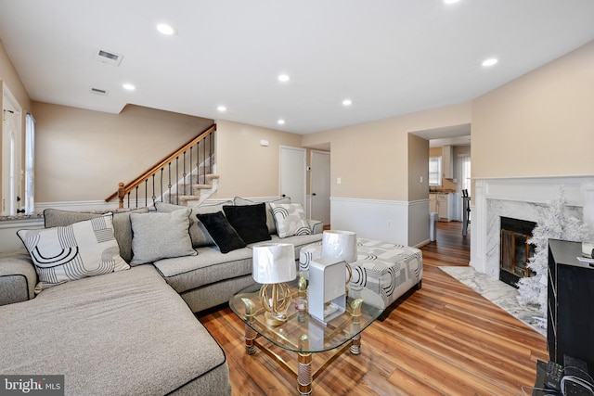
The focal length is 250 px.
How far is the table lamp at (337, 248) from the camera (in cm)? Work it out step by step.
Endpoints: (321, 246), (357, 246)
Real span ≈ 22.5 cm
Span in pixels = 357 − 321 = 36 px
Depth = focal length × real span / span in pixels = 250 × 22.5 / 36 = 156.2 cm
